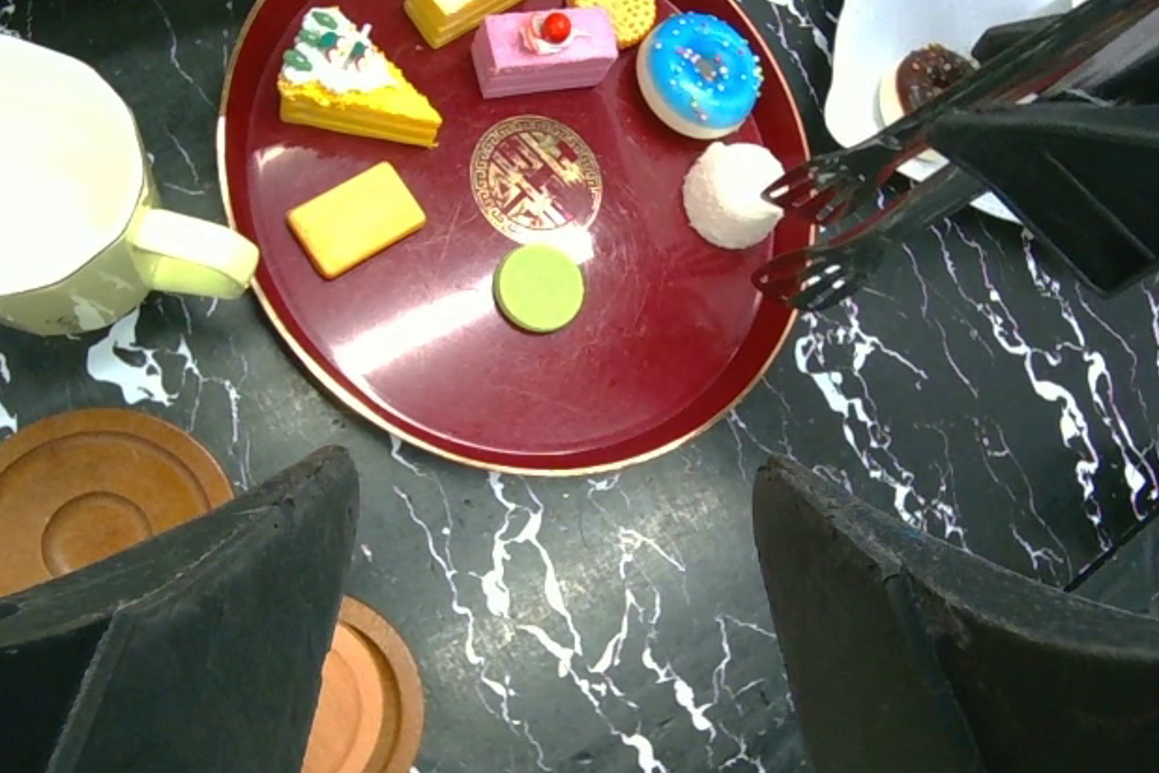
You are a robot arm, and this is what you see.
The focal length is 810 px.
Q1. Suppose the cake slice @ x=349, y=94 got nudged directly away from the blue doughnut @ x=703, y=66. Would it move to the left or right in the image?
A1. Left

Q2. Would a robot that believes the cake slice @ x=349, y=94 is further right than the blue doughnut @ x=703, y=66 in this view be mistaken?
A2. Yes

